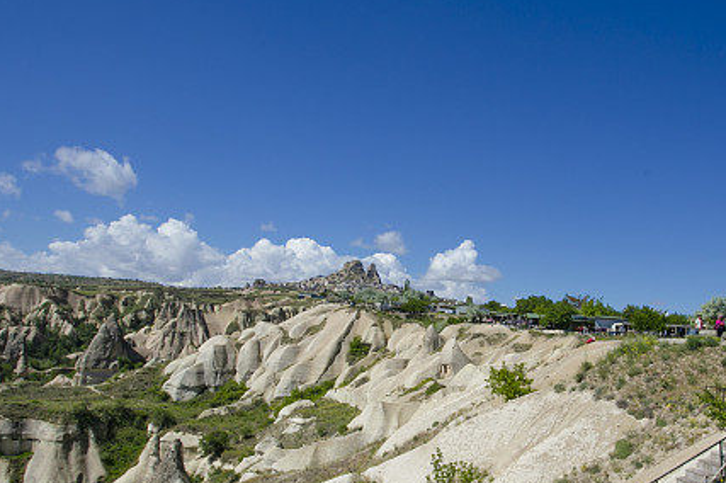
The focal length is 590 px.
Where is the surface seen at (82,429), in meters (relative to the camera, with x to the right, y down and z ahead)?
(-20.09, 14.18, 45.44)

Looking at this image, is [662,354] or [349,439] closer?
[662,354]

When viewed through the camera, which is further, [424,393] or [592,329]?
[592,329]

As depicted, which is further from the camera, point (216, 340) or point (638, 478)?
point (216, 340)

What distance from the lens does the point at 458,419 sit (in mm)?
27301

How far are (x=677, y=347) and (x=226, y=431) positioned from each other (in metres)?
35.6

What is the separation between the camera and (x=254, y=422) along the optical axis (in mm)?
52931

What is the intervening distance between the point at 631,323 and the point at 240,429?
3587 centimetres

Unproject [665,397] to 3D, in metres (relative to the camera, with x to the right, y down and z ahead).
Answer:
(11.09, 5.71, 19.56)

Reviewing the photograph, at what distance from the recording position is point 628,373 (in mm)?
21978

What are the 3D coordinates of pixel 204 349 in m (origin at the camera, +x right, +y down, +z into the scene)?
(-18.33, 13.58, 73.44)

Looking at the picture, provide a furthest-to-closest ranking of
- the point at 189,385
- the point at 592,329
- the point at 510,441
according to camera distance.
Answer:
the point at 189,385, the point at 592,329, the point at 510,441

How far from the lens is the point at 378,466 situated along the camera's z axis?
25.2 meters

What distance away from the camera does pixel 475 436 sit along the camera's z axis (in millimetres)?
23717

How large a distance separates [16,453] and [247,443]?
1531 centimetres

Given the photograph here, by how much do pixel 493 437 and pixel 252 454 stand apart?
2273 centimetres

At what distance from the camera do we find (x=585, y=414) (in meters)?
20.5

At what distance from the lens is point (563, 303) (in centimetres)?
5867

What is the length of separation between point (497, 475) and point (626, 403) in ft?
18.0

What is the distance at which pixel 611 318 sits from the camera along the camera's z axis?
60598mm

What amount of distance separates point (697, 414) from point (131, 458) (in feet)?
138

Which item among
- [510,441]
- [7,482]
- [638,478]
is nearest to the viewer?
[638,478]

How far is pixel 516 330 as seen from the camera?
5824cm
